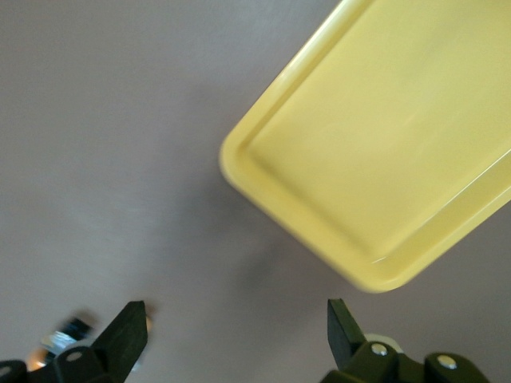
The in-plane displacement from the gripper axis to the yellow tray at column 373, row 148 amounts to 14 centimeters right and 9 centimeters up.
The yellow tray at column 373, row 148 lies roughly 24 centimeters from the fingertips.
